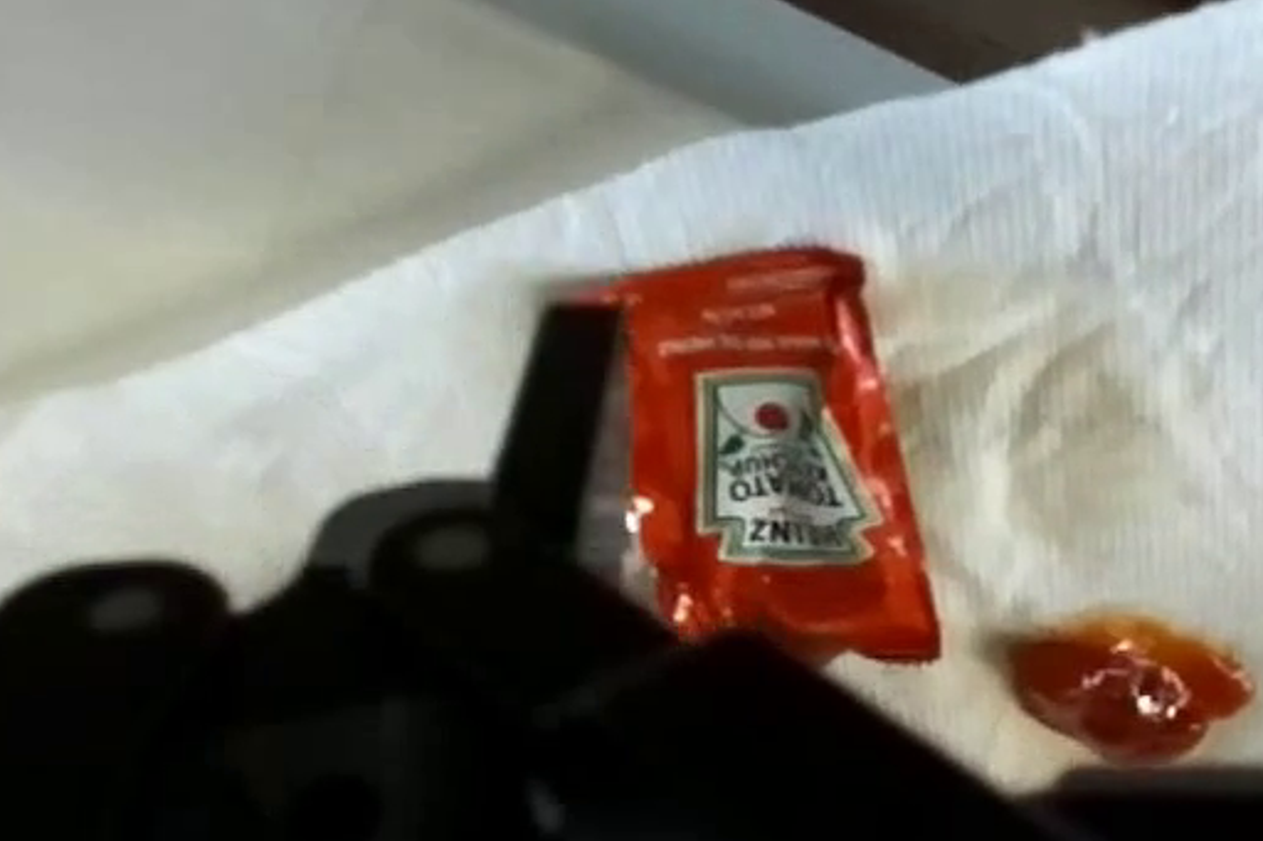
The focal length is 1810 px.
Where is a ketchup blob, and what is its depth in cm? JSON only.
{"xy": [1128, 686], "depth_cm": 26.3}
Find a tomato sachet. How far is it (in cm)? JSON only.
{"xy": [768, 455], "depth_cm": 23.6}
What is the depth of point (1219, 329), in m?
0.234
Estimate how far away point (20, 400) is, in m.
0.253
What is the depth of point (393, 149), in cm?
22.8
